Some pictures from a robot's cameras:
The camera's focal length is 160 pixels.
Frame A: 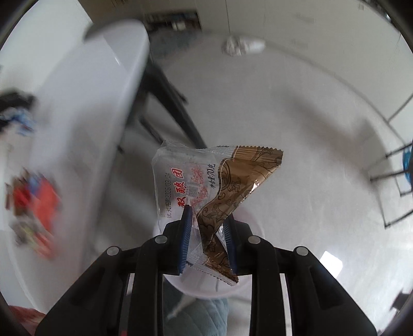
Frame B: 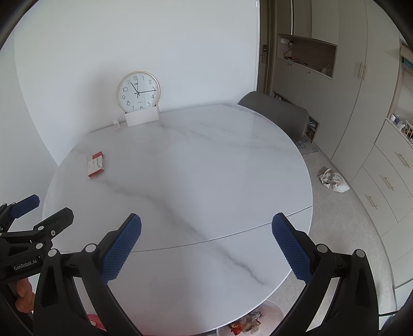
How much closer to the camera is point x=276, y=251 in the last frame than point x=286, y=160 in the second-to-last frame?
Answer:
501mm
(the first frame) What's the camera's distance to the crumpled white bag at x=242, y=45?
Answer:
1115mm
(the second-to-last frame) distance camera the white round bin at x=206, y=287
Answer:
319mm
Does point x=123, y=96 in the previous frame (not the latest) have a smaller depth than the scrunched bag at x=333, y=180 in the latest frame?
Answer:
Yes
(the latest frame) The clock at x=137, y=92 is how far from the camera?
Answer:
751mm
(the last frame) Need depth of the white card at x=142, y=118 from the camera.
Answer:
811mm
